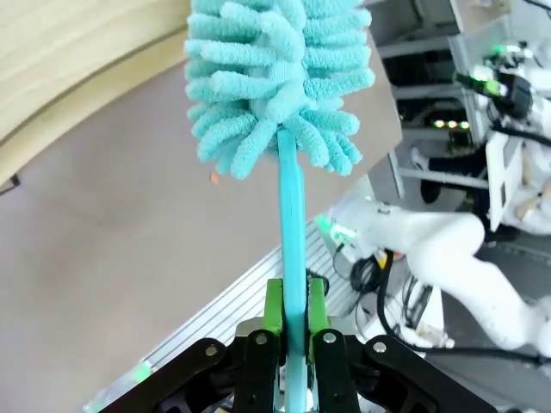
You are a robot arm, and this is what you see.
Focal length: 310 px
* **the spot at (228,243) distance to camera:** 573mm
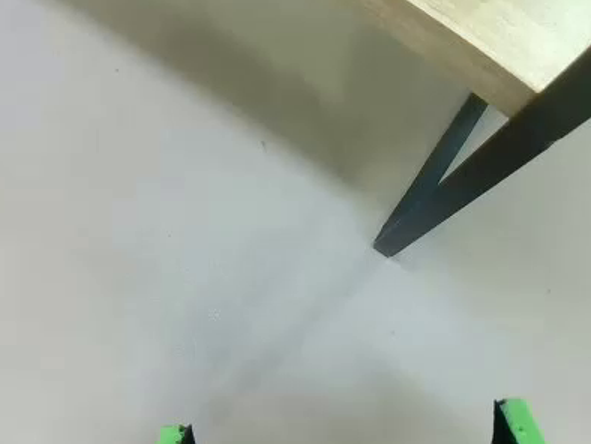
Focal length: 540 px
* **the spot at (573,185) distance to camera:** 277mm
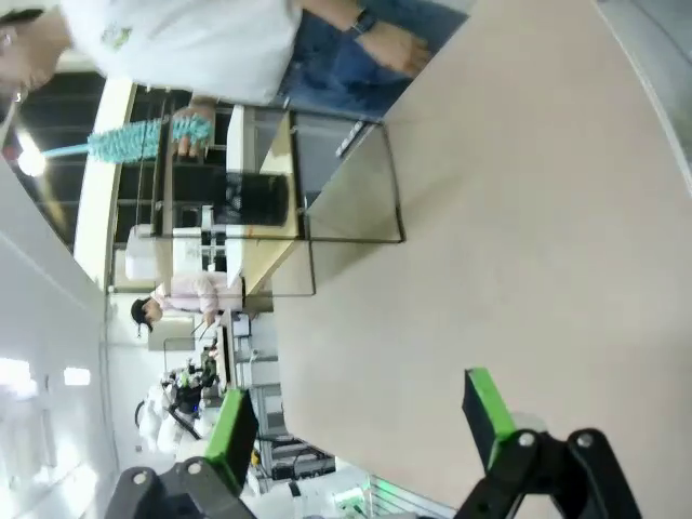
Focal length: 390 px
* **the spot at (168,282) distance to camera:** 650mm
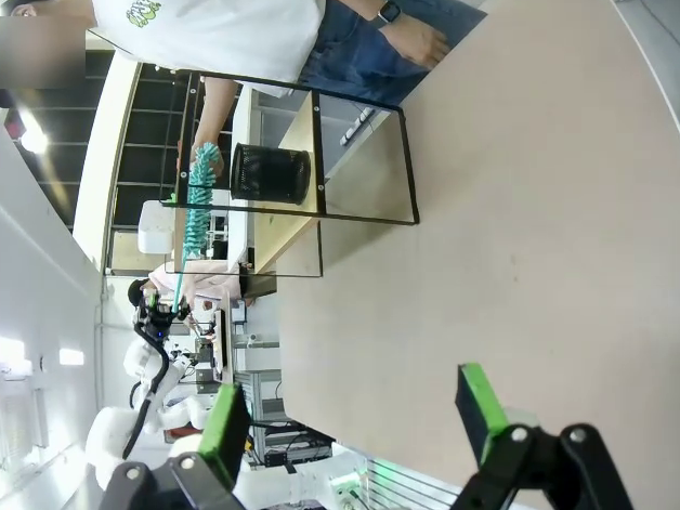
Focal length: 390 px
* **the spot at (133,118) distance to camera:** 5029mm
